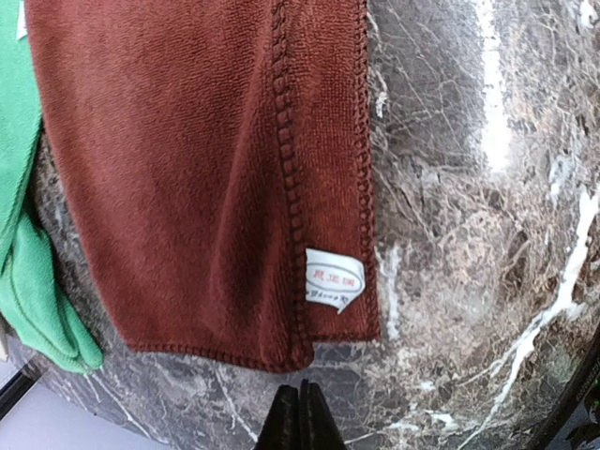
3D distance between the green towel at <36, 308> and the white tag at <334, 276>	8 in
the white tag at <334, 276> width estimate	1 in
